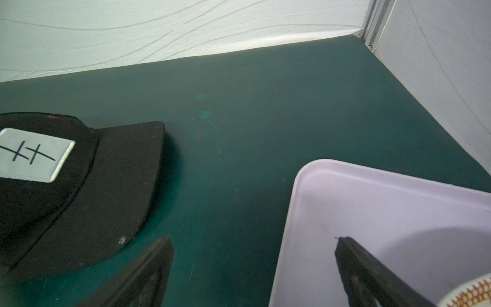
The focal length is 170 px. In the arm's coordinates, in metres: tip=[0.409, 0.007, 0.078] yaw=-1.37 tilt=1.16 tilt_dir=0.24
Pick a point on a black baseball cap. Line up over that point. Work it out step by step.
Black baseball cap: pixel (79, 175)
Going straight down, the gripper lands at: (258, 267)
Error right in the image ~ -0.184 m
Error up in the image ~ 0.071 m
Image right, in the arm's axes = (cos(yaw), sin(yaw)) = (cos(-1.37), sin(-1.37)) = (0.199, -0.980)
Image up, in the arm's axes = (-sin(yaw), cos(yaw)) = (0.980, 0.199)
Move = error right * image right + error up * image up = -0.184 * (0.199, -0.980) + 0.071 * (0.980, 0.199) = (0.033, 0.194) m
New position = tip + move = (0.409, 0.007) + (0.033, 0.194) = (0.442, 0.201) m
Distance to move = sqrt(0.033**2 + 0.194**2) = 0.197 m
Lined up before moving (within 0.02 m)? 0.197 >= 0.02, so no
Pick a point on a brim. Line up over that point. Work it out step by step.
Brim: pixel (101, 221)
Going straight down, the gripper lands at: (258, 267)
Error right in the image ~ -0.152 m
Error up in the image ~ 0.034 m
Image right, in the arm's axes = (cos(yaw), sin(yaw)) = (cos(-1.37), sin(-1.37)) = (0.199, -0.980)
Image up, in the arm's axes = (-sin(yaw), cos(yaw)) = (0.980, 0.199)
Move = error right * image right + error up * image up = -0.152 * (0.199, -0.980) + 0.034 * (0.980, 0.199) = (0.003, 0.156) m
New position = tip + move = (0.409, 0.007) + (0.003, 0.156) = (0.412, 0.163) m
Distance to move = sqrt(0.003**2 + 0.156**2) = 0.156 m
Lined up before moving (within 0.02 m)? 0.156 >= 0.02, so no
